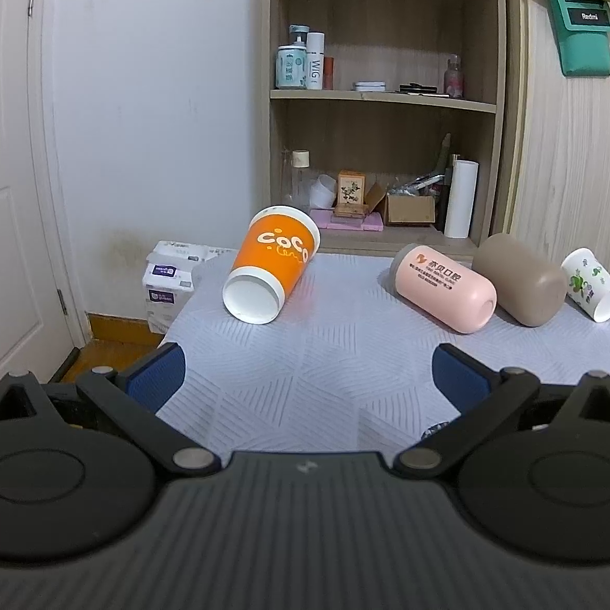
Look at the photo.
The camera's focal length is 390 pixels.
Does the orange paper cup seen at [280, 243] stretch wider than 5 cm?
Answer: yes
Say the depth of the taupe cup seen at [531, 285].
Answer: roughly 35.5 cm
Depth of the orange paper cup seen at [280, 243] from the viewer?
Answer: roughly 41.6 cm
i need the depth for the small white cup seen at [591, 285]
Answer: roughly 37.7 cm
